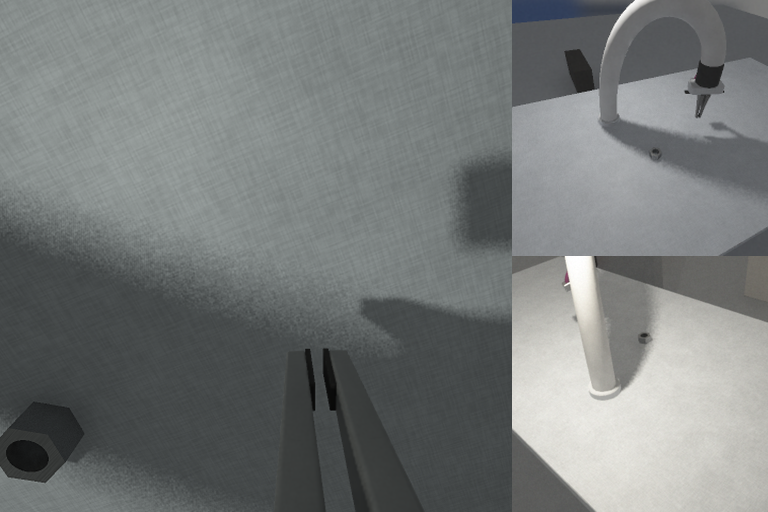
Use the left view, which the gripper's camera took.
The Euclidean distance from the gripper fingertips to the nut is 18.8 cm.
